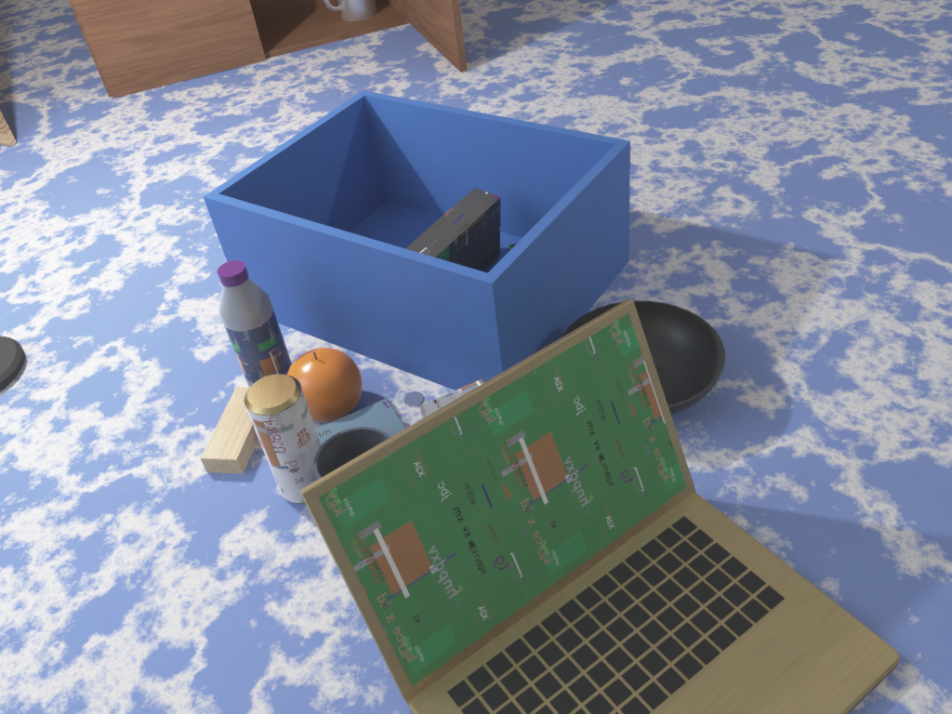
range the can @ x=284, y=431 to the coin @ x=414, y=399 (millimetres) ... 196
closer: the laptop @ x=577, y=557 or the coin @ x=414, y=399 ... laptop
more distant: the bottle @ x=251, y=324 or the can @ x=284, y=431 ... bottle
more distant of point x=156, y=441 / point x=377, y=617 ... point x=156, y=441
point x=19, y=321 distance from viewpoint (millimetres) ... 1137
which farther point x=656, y=387 or point x=280, y=350 ... point x=280, y=350
point x=393, y=342-point x=779, y=576 closer to camera ... point x=779, y=576
